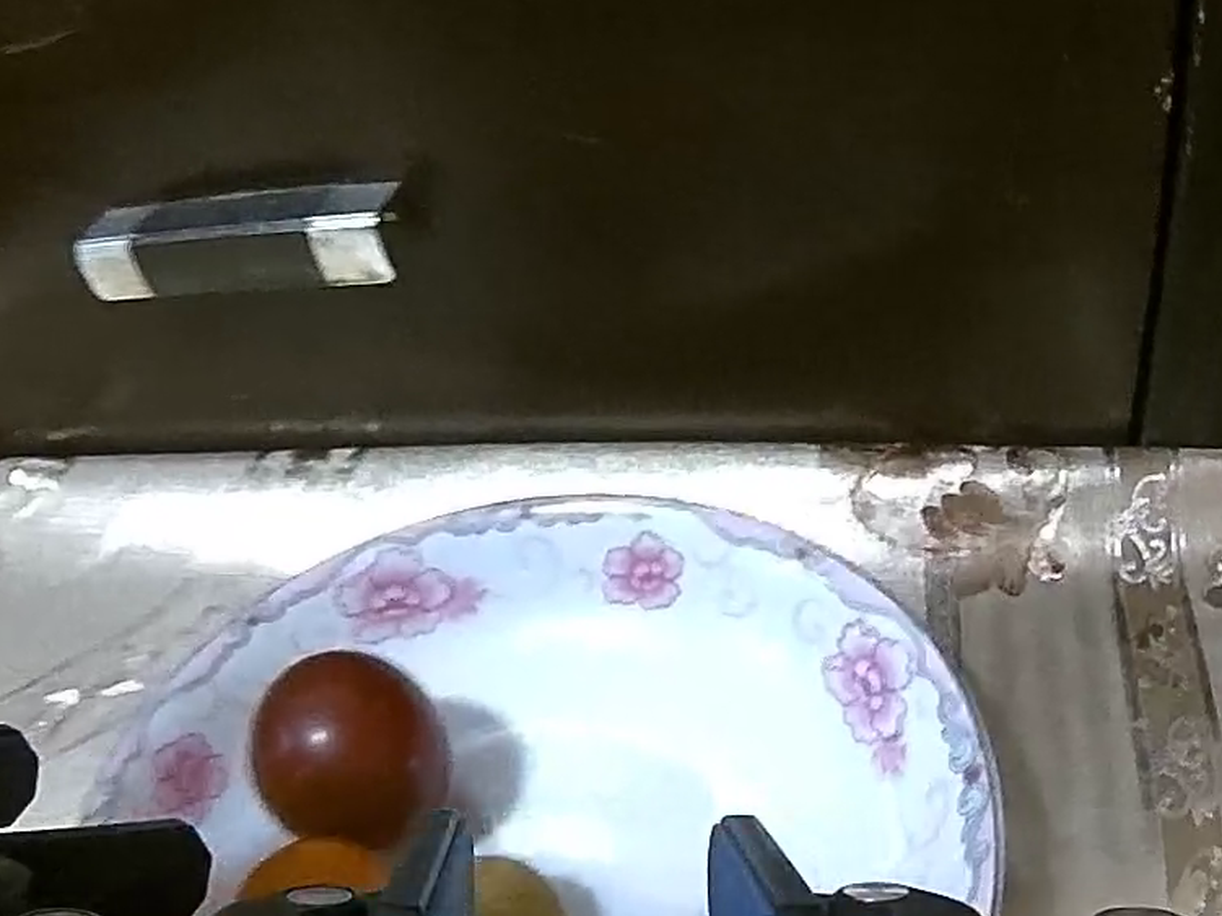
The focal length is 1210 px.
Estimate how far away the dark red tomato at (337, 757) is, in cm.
23.7
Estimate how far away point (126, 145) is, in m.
0.280
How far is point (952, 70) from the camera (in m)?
0.227
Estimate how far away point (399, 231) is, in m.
0.283
